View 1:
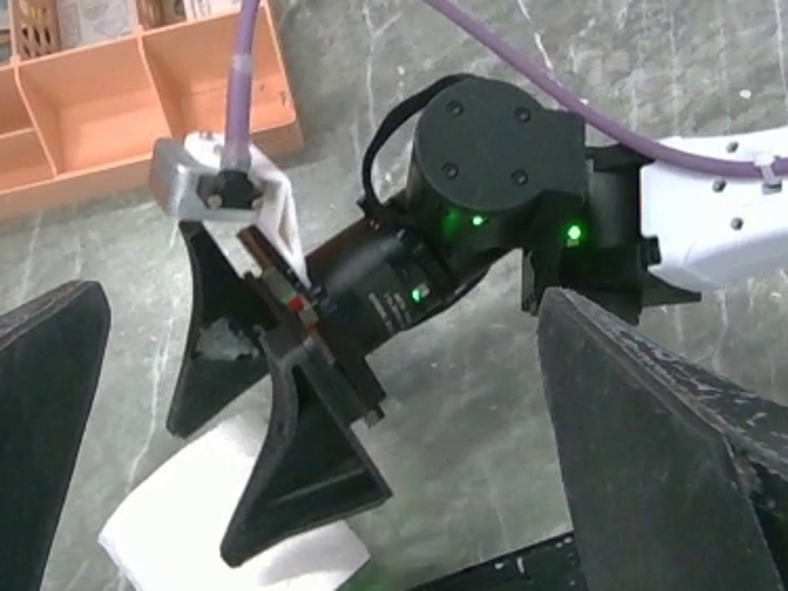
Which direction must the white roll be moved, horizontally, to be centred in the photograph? right
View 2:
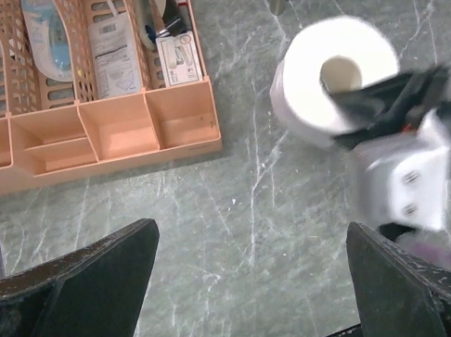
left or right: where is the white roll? right
